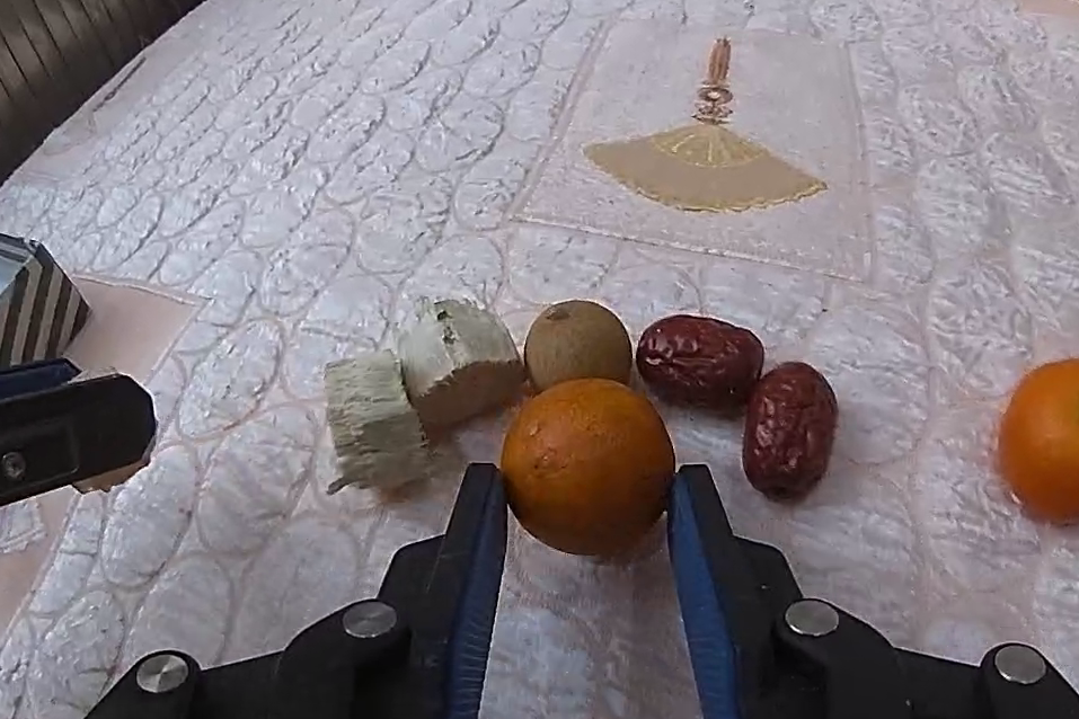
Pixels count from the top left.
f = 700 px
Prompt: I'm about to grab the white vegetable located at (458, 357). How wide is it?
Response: 2.5 cm

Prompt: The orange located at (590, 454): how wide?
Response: 3.0 cm

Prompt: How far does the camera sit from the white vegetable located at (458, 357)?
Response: 14.4 cm

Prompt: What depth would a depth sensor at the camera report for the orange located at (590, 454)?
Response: 11.3 cm

